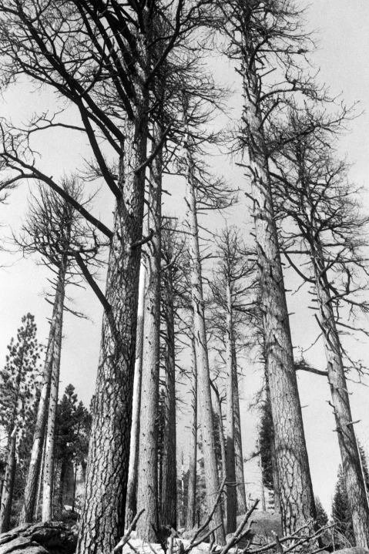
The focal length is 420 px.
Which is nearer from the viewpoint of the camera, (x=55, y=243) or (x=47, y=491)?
(x=55, y=243)

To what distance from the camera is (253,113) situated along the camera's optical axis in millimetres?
8213

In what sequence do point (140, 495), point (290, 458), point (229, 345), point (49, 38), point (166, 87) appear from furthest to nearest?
point (229, 345) > point (140, 495) > point (166, 87) > point (290, 458) > point (49, 38)

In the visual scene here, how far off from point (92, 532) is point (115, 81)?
16.8ft

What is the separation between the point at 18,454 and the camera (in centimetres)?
2745

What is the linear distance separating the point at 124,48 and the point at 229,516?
1104 centimetres

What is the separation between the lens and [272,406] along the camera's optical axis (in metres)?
5.80

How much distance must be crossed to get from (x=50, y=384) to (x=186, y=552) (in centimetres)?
1087

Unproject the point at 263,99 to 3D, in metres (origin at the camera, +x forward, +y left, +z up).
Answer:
(8.44, -1.60, 3.56)

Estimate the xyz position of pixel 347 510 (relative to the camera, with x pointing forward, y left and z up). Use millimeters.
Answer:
(25779, -10182, -14622)

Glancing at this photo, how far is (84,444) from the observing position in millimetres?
32025

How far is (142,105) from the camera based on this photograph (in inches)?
224

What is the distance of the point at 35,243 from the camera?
5.06 meters

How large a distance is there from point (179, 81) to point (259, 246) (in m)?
2.93

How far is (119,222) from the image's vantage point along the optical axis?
191 inches

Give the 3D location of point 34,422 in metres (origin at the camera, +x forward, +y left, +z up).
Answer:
(23.53, 8.49, -8.23)

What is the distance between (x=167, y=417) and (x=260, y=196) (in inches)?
314

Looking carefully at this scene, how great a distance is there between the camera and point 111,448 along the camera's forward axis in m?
3.79

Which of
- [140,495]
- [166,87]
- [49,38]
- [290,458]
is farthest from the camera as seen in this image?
[140,495]

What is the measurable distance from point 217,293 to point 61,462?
25.6m

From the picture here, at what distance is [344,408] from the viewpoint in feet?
29.1

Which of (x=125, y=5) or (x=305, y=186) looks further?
(x=305, y=186)
